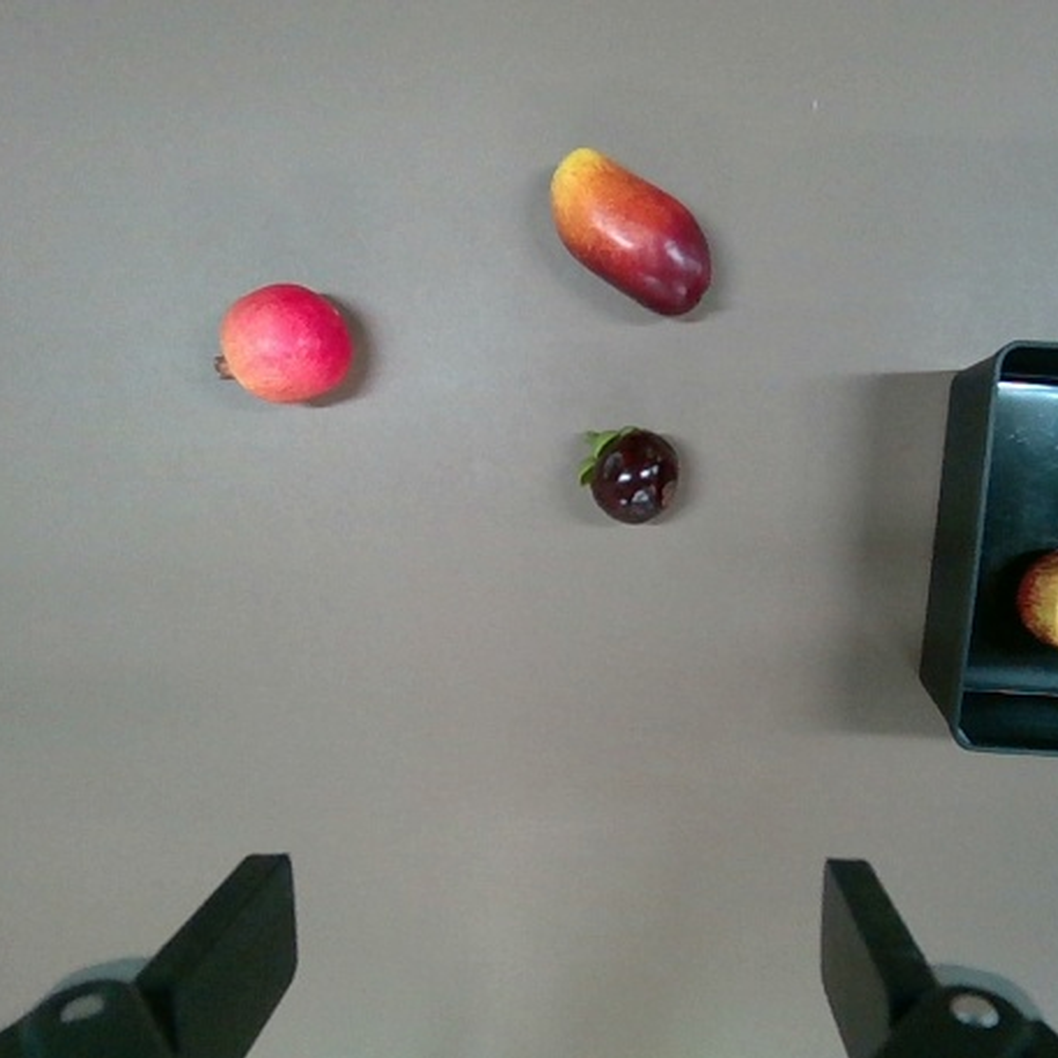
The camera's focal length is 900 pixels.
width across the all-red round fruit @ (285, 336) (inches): 3.1
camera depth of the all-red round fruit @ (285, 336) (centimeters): 55.0
